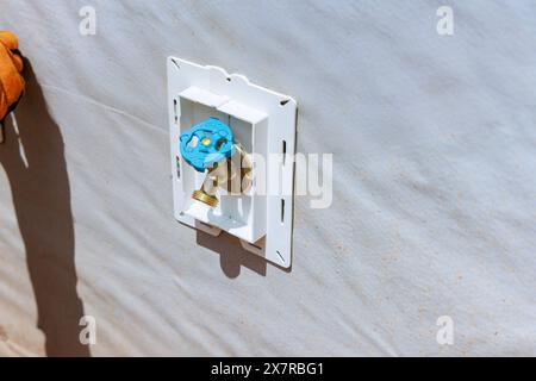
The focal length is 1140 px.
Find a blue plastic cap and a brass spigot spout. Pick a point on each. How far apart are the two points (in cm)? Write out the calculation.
Blue plastic cap: pixel (207, 144), depth ≈ 125.0 cm
Brass spigot spout: pixel (224, 179), depth ≈ 128.8 cm
Offset in the image plane ≈ 4.1 cm
Depth offset = 128.8 - 125.0 = 3.8 cm
Total distance = √(offset in the image plane² + depth offset²) = √(4.1² + 3.8²) = 5.6 cm
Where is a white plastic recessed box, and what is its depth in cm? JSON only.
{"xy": [256, 138], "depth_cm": 126.2}
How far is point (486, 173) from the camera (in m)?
1.140
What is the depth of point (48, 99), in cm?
146.7
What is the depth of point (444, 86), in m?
1.122
